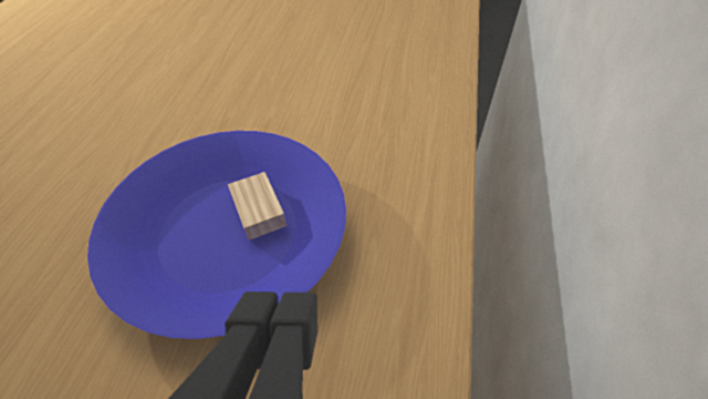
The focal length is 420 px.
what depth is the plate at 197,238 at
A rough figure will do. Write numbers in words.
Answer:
Thirty-three centimetres.
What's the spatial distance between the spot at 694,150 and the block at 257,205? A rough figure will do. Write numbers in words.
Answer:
Twenty-seven centimetres.
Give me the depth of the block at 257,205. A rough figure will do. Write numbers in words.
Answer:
Thirty-three centimetres.
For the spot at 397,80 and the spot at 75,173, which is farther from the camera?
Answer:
The spot at 397,80.
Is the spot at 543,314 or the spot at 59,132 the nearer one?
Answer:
The spot at 543,314.
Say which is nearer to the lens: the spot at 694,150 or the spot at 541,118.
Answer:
The spot at 694,150.
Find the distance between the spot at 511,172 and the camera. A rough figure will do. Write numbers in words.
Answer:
Fifty-six centimetres.
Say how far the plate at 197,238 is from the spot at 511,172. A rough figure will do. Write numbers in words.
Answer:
Forty-one centimetres.
